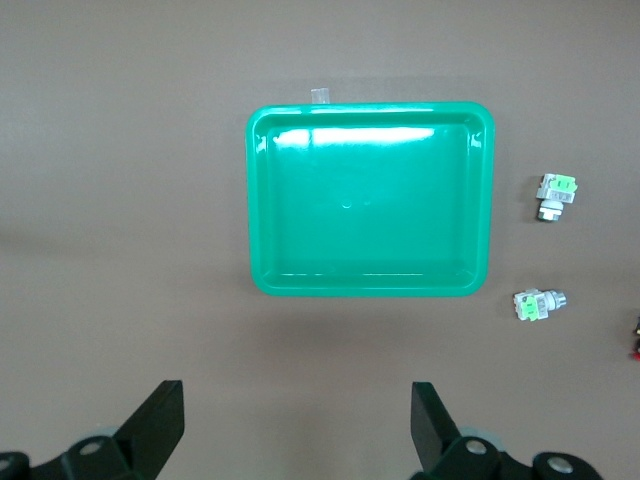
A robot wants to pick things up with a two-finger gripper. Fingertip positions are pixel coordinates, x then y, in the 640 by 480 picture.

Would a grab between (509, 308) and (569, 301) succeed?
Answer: Yes

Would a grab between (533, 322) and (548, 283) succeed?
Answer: Yes

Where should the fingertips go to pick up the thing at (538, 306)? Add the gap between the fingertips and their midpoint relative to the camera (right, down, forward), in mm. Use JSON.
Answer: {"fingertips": [[538, 283], [540, 320]], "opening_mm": 59, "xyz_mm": [320, 86, 569]}

